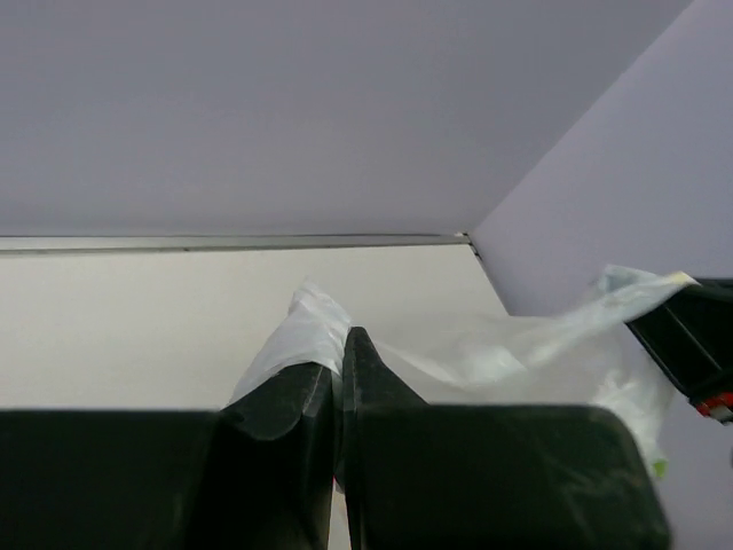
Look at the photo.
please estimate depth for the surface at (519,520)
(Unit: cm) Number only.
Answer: 2.9
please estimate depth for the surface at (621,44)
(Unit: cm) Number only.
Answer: 68.8
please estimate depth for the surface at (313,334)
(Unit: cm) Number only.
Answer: 13.3
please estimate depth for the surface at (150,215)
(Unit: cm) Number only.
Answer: 63.7
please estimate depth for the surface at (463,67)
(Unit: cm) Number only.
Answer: 61.1
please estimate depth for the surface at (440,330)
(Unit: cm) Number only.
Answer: 84.4
